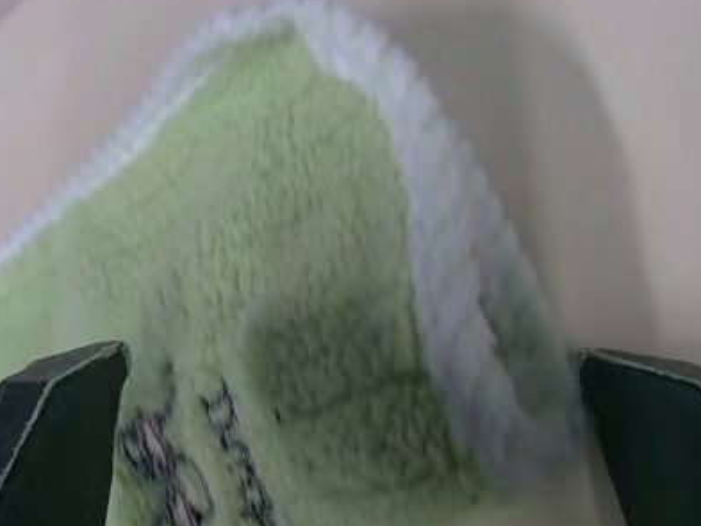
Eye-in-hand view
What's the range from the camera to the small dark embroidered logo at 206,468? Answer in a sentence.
It's about 11.5 centimetres away.
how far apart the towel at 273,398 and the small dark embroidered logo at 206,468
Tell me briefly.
Looks like 2.4 centimetres.
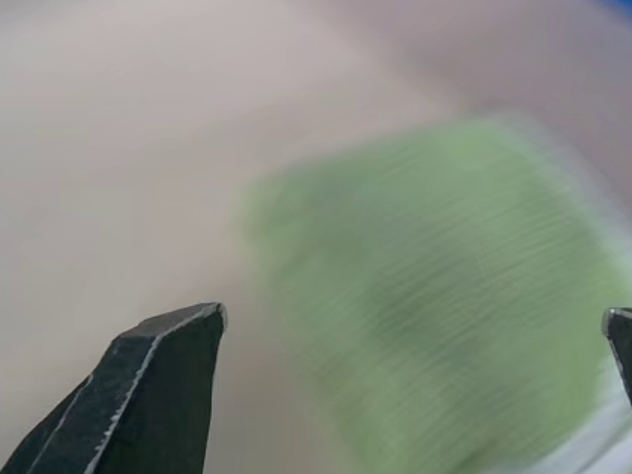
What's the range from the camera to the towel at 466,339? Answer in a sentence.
It's about 21.8 centimetres away.
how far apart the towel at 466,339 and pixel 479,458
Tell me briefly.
Looks like 4.4 centimetres.
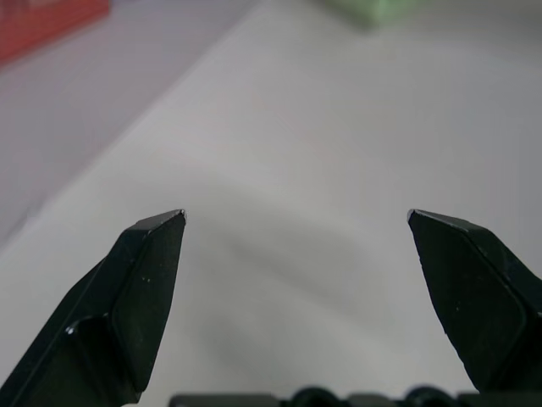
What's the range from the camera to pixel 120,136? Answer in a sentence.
It's about 30.2 centimetres away.
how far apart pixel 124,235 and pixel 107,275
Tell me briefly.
Looks like 1.2 centimetres.
